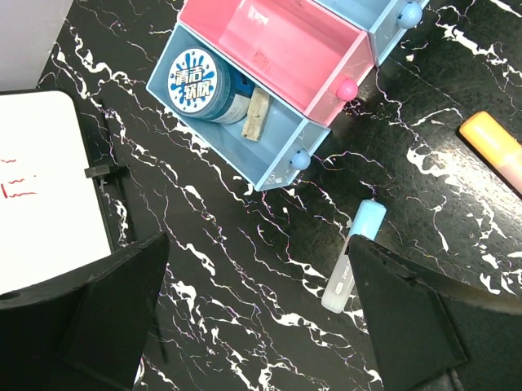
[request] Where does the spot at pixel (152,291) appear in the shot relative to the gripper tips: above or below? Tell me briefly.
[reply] In the shot, the spot at pixel (152,291) is below the gripper tips.
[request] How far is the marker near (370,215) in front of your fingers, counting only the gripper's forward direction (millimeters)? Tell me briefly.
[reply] Roughly 98 mm.
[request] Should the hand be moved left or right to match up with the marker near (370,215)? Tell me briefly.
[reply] Right, as far as I can tell.
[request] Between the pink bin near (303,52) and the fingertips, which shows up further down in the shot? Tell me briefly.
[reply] In the shot, the fingertips appear further down.
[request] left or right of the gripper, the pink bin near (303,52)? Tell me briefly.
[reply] For the pink bin, it's right.
